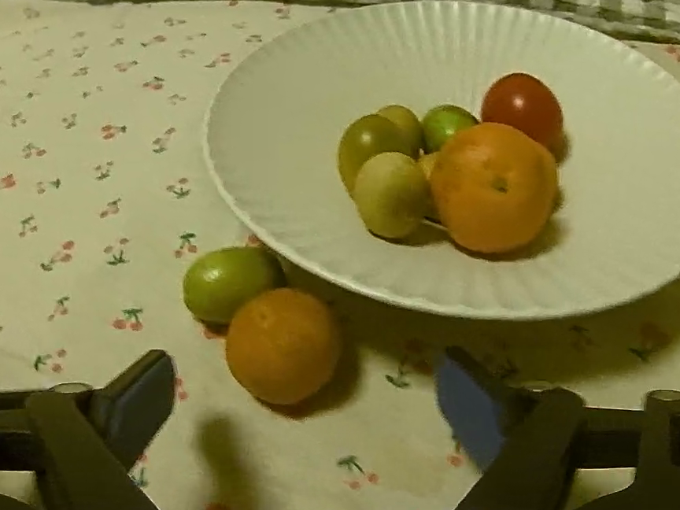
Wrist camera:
Sweeping your eyes right to left across the picture, which one do you see second, the pale round fruit located at x=392, y=194 or the red tomato located at x=519, y=101?
Answer: the pale round fruit
From the camera's view, the red tomato located at x=519, y=101 is on which side of the pale round fruit located at x=392, y=194: right or left?
Answer: right
